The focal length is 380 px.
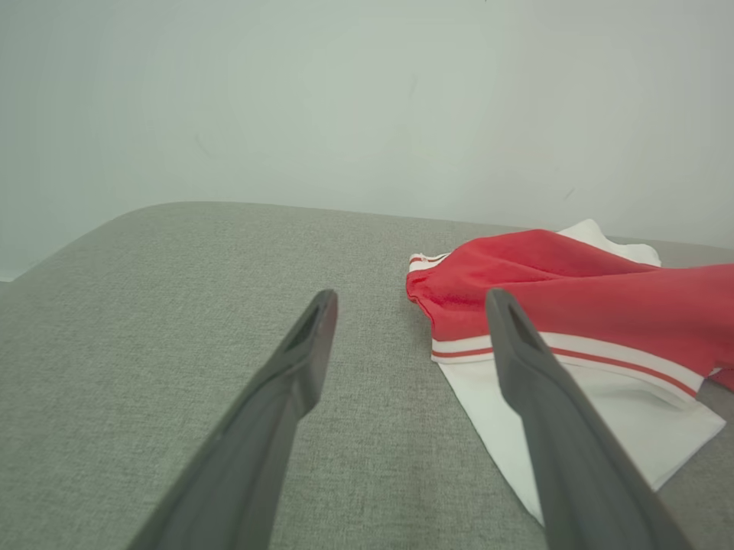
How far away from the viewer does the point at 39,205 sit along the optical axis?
2.177 ft

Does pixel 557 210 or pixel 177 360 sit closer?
pixel 177 360

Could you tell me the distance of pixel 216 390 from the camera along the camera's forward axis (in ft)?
0.691

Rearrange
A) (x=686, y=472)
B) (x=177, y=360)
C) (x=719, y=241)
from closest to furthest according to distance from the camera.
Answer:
(x=686, y=472), (x=177, y=360), (x=719, y=241)

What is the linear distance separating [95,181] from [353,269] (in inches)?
21.89

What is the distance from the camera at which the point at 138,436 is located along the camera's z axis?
0.624 feet

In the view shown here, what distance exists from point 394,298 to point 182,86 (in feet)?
1.565

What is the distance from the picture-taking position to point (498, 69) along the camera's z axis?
47.2 centimetres

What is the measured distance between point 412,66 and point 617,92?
286 millimetres

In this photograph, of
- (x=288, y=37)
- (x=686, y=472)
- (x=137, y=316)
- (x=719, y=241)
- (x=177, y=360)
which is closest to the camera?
(x=686, y=472)

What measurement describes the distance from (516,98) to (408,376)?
44.7cm

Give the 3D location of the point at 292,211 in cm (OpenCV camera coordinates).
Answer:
(-8.3, -7.2, 42.6)

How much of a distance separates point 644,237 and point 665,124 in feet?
0.592

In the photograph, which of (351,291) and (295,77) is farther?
(295,77)

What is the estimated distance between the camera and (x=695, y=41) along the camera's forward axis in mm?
421

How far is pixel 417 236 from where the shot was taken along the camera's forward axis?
0.366 metres

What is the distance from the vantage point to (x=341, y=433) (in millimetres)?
188

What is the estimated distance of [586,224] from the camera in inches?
13.93

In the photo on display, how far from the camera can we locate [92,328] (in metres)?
0.257

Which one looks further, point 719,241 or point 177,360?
point 719,241

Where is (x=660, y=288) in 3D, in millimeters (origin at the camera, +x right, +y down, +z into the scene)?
(168, 8, 194)

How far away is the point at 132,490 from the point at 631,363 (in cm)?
25.6

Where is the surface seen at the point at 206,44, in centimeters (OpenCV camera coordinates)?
(-21.5, -31.0, 50.3)
